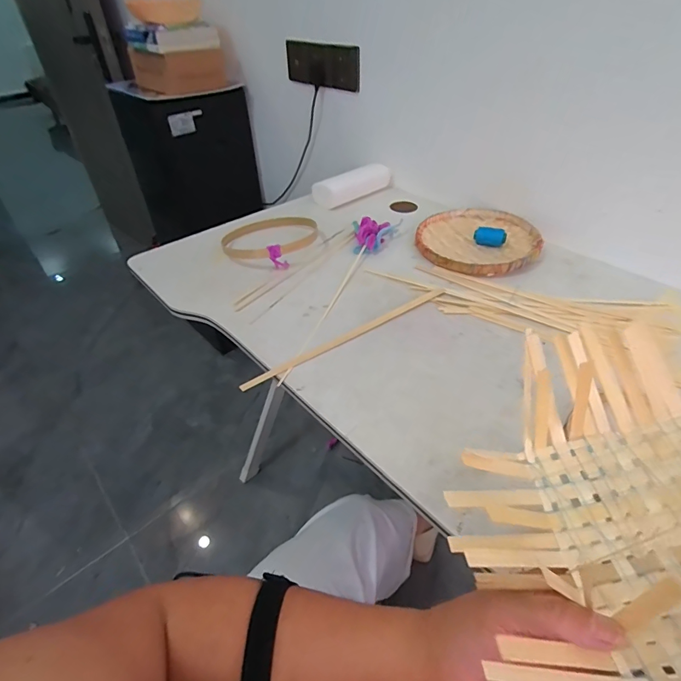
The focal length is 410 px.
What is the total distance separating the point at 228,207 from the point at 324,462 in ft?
2.98

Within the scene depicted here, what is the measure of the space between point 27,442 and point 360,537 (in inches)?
44.86

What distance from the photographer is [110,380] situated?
1447 millimetres

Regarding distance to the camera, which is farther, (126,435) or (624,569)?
(126,435)

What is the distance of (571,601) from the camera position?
0.756 feet

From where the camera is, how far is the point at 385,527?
2.400 ft

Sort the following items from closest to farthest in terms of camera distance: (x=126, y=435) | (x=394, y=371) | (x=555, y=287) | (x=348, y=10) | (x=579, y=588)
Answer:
(x=579, y=588) → (x=394, y=371) → (x=555, y=287) → (x=348, y=10) → (x=126, y=435)

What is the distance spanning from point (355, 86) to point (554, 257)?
57.6 centimetres

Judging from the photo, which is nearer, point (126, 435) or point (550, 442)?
point (550, 442)

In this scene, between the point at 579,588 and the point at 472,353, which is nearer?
the point at 579,588

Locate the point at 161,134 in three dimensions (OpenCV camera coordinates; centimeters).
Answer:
(-52.4, -60.2, 120.5)

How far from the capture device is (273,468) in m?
1.25

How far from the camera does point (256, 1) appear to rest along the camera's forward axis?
1.11 m

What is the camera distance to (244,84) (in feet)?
4.01

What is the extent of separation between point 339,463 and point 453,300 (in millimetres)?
804

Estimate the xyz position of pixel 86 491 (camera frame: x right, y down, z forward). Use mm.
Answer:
(-699, 417, 1134)

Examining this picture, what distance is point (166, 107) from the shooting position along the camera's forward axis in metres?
1.14

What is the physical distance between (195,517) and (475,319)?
3.217 ft

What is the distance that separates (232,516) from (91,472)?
425mm

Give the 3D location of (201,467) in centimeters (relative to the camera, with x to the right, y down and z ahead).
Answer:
(-41.9, 38.1, 123.8)

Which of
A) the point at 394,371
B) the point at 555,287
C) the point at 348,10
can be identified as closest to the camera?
the point at 394,371

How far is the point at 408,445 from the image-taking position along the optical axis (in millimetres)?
438

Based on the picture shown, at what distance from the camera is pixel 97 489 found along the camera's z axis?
114.2 centimetres
